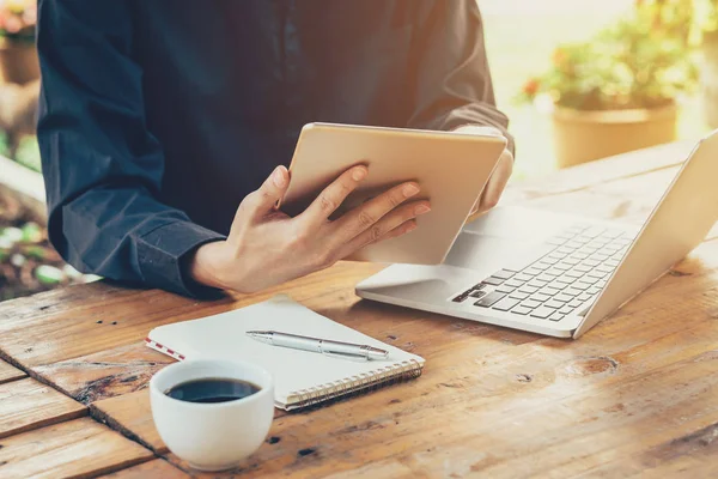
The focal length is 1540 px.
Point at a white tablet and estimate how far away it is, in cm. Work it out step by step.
Position in the image: (393, 167)
Endpoints: (292, 164), (481, 191)
Span in the image = sqrt((481 - 292)**2 + (191 - 164)**2) = 191 px
True span ~ 18.5 cm
Depth = focal length * true span / span in the image = 1540 * 18.5 / 191 = 149.2 cm
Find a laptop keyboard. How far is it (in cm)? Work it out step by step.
Position in the image: (554, 277)
Endpoints: (454, 301), (631, 241)
Span in the image = sqrt((631 - 454)**2 + (301 - 241)**2) = 187 px
True span ~ 19.6 cm
Depth = focal length * true span / span in the image = 1540 * 19.6 / 187 = 161.4 cm
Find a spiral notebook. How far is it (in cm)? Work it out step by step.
Position in the image: (286, 362)
Endpoints: (154, 328), (418, 376)
Span in the image = sqrt((418 - 154)**2 + (376 - 328)**2) = 268 px
True span ~ 24.6 cm
Depth = focal length * true span / span in the image = 1540 * 24.6 / 268 = 141.4 cm
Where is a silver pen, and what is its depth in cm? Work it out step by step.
Position in the image: (318, 345)
Endpoints: (247, 333), (387, 356)
Span in the image = sqrt((387 - 247)**2 + (356 - 333)**2) = 142 px
True span ~ 13.0 cm
Depth = focal length * true span / span in the image = 1540 * 13.0 / 142 = 141.0 cm
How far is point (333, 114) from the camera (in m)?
2.045
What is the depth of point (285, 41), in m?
1.965
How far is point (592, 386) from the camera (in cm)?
137.4
